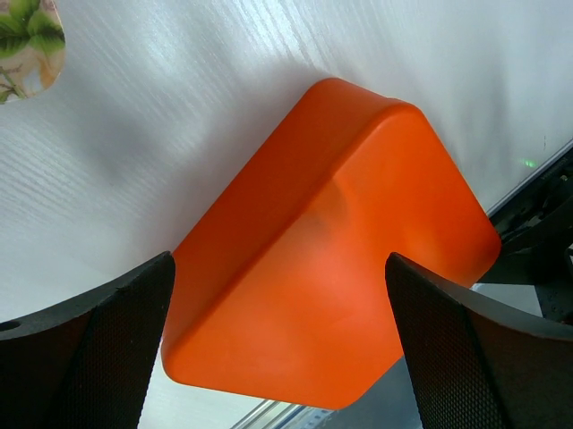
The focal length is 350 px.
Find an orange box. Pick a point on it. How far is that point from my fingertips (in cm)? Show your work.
Where the fingertips would meet: pixel (279, 259), depth: about 14.9 cm
Orange box: pixel (279, 316), depth: about 18.7 cm
Ahead = object depth - fingertip depth = 18.7 - 14.9 = 3.8 cm
Right of the fingertips: about -0.1 cm
Down from the fingertips: about 3.5 cm
Total distance = sqrt(ahead^2 + right^2 + down^2) = sqrt(3.8^2 + (-0.1)^2 + 3.5^2) = 5.2 cm
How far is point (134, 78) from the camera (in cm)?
15.5
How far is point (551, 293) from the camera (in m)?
0.275
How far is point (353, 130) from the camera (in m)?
0.155
